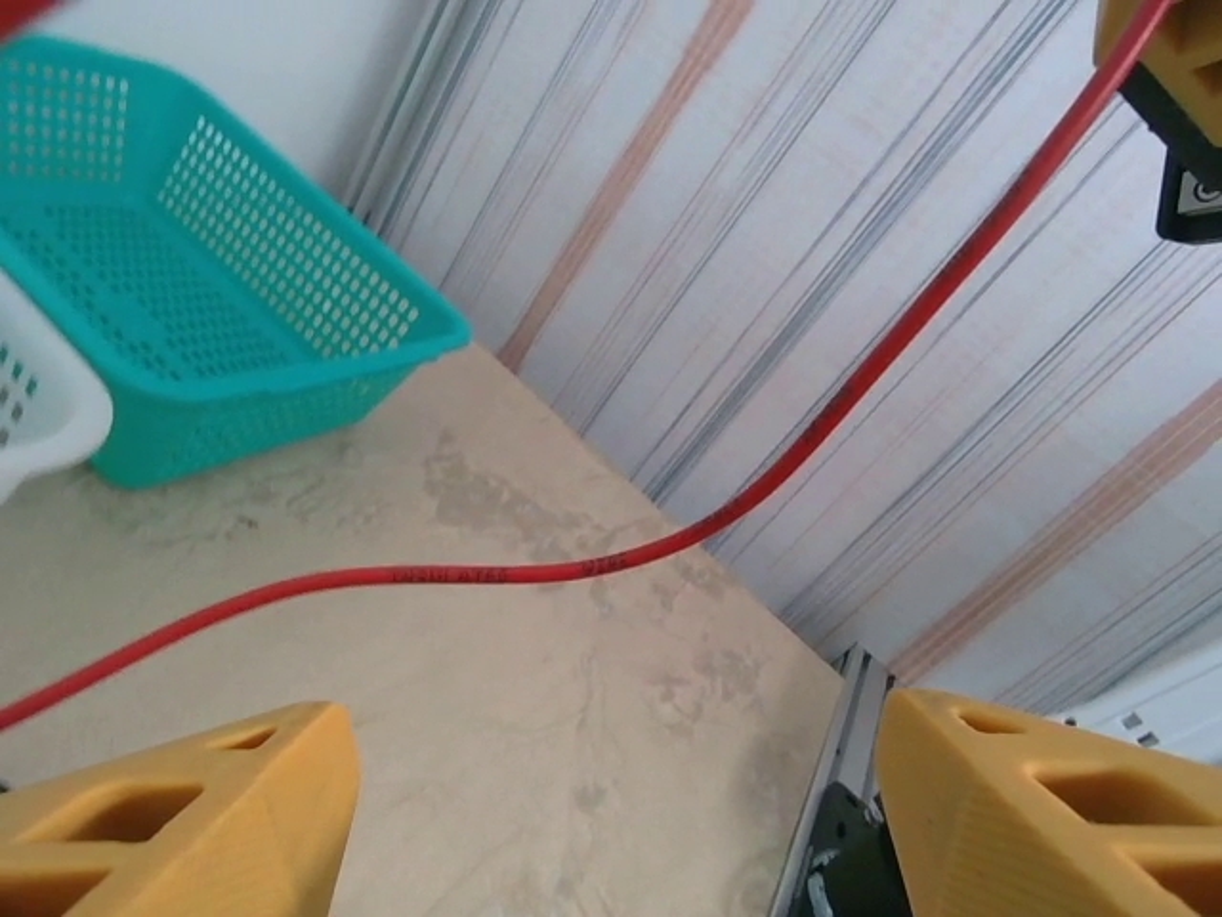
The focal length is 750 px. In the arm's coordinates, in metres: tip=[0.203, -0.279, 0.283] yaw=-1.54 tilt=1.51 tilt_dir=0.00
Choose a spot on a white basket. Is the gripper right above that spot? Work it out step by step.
White basket: pixel (52, 400)
Where the gripper would land: below the picture
Error right in the picture ≈ -0.163 m
Error up in the picture ≈ 0.202 m
Picture right, in the arm's axes = (cos(yaw), sin(yaw)) = (cos(-1.54), sin(-1.54)) = (0.031, -1.000)
Picture up, in the arm's axes = (-sin(yaw), cos(yaw)) = (1.000, 0.031)
Move = error right · picture right + error up · picture up = -0.163 · (0.031, -1.000) + 0.202 · (1.000, 0.031) = (0.197, 0.169) m
New position = tip + move = (0.203, -0.279) + (0.197, 0.169) = (0.400, -0.110) m
Distance to move = √(0.197² + 0.169²) = 0.260 m
Lined up (within 0.02 m)? 0.260 ≥ 0.02, so no
